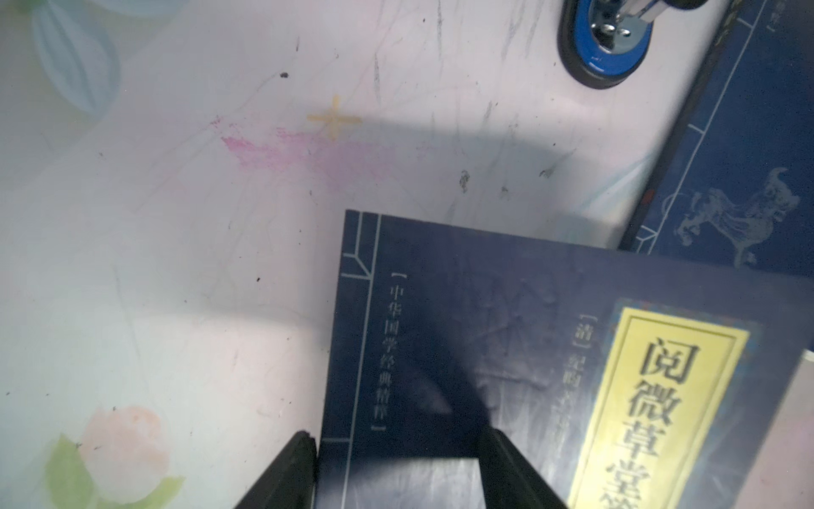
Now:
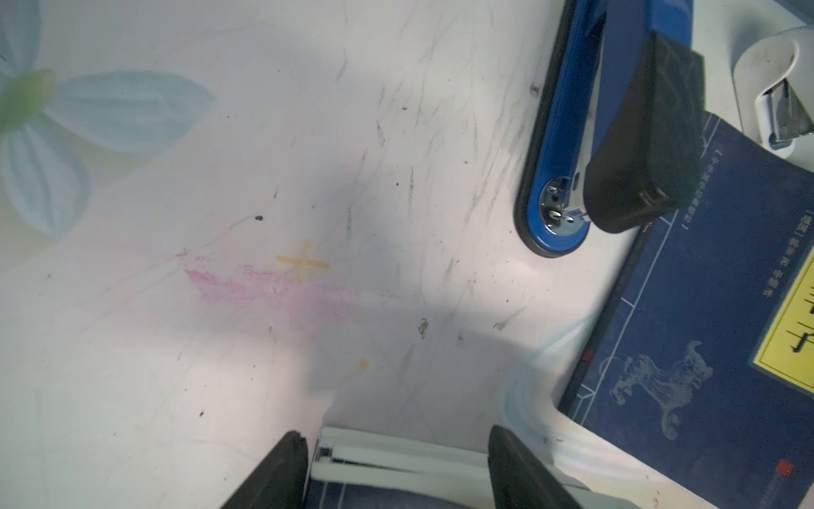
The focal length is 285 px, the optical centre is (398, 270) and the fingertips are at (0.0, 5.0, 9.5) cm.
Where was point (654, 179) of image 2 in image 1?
out of view
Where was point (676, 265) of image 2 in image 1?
[759, 79]
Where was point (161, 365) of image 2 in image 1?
[214, 235]
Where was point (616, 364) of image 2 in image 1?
[681, 201]
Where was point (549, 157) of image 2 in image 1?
out of view
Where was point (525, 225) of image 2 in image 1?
[573, 50]
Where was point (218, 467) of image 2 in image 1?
[280, 327]
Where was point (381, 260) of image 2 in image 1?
[414, 110]
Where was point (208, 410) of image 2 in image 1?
[263, 276]
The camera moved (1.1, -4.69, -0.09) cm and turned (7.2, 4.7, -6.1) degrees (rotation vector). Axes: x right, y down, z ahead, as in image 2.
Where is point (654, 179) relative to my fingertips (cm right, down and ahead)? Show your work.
Same point in image 1: out of view, so can't triangulate
Estimated depth ≈ 9.7 cm
Right of the camera = (x − centre x) × depth ÷ focal length = (654 − 398) × 9.7 ÷ 285 = 8.7 cm
Down from the camera = (y − centre y) × depth ÷ focal length = (179 − 270) × 9.7 ÷ 285 = -3.1 cm
Offset = (right, down, depth) − fingertips = (8.7, -3.1, 9.7) − (0.0, 5.0, 9.5) = (8.7, -8.1, 0.2) cm
Between the fingers? no
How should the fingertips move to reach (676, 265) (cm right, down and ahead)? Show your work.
Same point in image 1: (759, 79)
Lens distortion: small, but non-square pixels can throw off triangulation
Estimated depth ≈ 16.2 cm
Right of the camera = (x − centre x) × depth ÷ focal length = (676 − 398) × 16.2 ÷ 285 = 15.8 cm
Down from the camera = (y − centre y) × depth ÷ focal length = (265 − 270) × 16.2 ÷ 285 = -0.3 cm
Offset = (right, down, depth) − fingertips = (15.8, -0.3, 16.2) − (0.0, 5.0, 9.5) = (15.8, -5.3, 6.7) cm
Between the fingers? no
